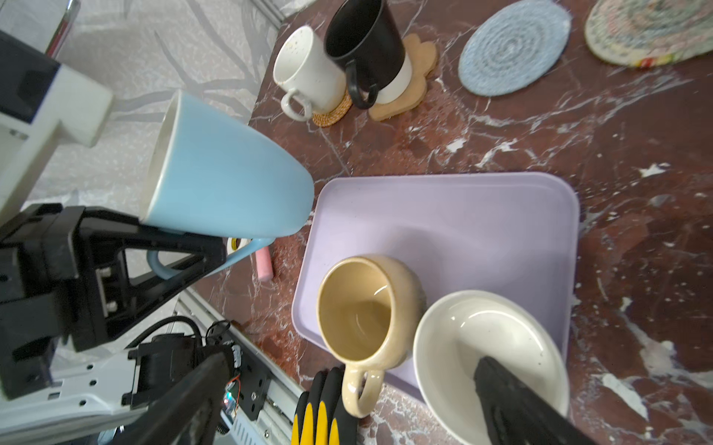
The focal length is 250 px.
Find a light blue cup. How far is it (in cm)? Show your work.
Pixel: (226, 186)
Endpoints: (194, 232), (256, 131)
Size in pixels = √((256 - 194)² + (232 - 131)²) = 119 px
Actual size ≈ 7.6 cm
Depth = focal length × actual size / size in pixels = 250 × 7.6 / 119 = 16.0 cm
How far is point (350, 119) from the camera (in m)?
0.42
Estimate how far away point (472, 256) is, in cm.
25.6
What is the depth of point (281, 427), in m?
0.35
